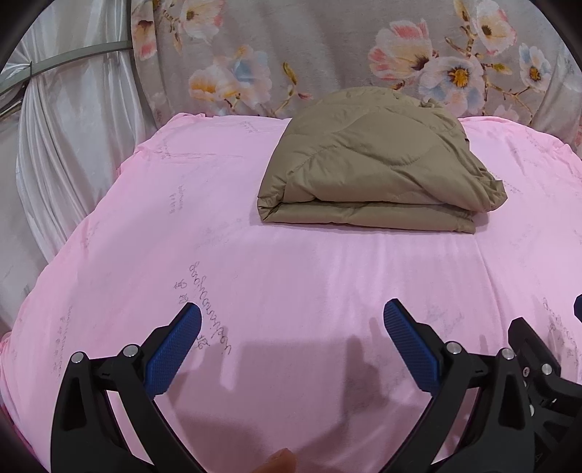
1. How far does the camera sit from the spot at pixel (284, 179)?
Roughly 21.6 cm.
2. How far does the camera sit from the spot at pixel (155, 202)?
Roughly 34.4 cm.
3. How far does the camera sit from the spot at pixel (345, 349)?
Roughly 12.9 cm.
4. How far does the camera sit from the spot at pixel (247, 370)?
Roughly 12.9 cm.
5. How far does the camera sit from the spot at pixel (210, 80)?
Roughly 52.2 cm.
